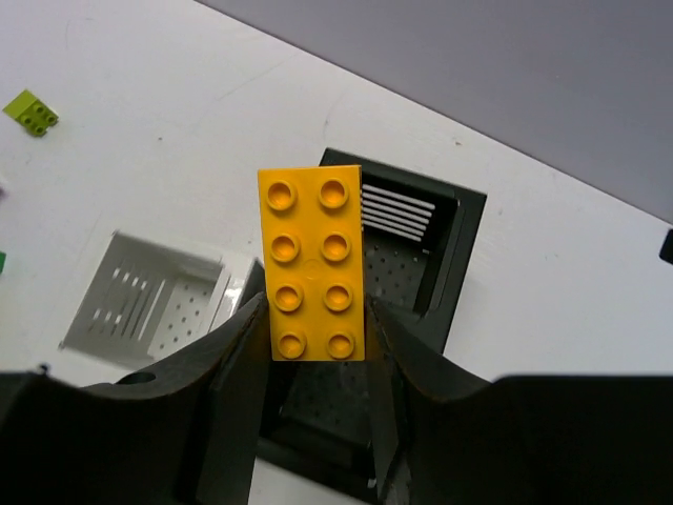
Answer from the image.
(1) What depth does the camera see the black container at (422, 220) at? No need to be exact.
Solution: 30 cm
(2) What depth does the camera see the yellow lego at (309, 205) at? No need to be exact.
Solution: 13 cm
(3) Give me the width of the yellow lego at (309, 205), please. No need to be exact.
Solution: 3 cm
